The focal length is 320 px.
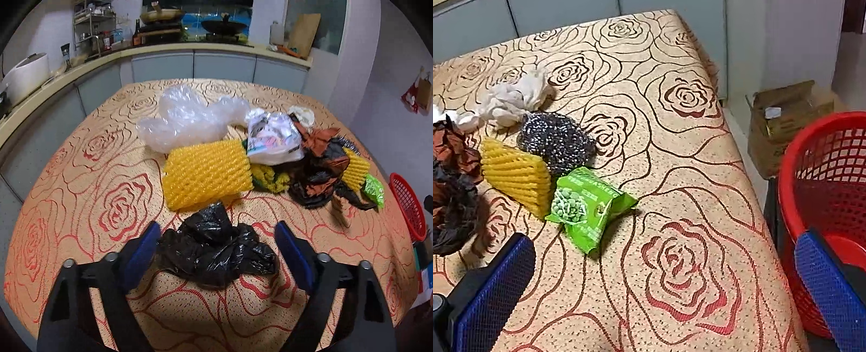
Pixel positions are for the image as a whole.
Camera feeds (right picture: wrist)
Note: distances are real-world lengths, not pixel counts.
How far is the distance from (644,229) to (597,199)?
0.123 feet

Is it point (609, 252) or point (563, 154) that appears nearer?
point (609, 252)

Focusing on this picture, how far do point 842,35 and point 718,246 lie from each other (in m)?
2.28

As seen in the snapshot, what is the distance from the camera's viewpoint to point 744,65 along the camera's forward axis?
3.460ft

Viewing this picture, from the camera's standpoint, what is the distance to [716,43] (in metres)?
1.13

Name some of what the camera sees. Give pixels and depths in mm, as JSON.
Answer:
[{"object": "green snack packet", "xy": [589, 209], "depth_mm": 209}, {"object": "cardboard box", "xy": [788, 116], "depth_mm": 926}]

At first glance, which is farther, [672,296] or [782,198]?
[782,198]

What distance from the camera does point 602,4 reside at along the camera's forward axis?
0.95 m

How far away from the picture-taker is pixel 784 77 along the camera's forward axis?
0.98 metres

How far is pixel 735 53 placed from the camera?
3.597ft

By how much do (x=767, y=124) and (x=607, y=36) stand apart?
2.061ft

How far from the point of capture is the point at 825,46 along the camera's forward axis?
2.969ft

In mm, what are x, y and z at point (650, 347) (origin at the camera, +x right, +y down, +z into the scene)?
(-1, 96, 162)

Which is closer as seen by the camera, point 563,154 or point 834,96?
point 563,154

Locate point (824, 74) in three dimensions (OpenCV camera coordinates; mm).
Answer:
(628, -358, 995)

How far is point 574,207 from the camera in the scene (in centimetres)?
21.4

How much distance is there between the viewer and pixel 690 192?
0.765ft

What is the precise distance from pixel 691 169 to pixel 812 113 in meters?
0.84
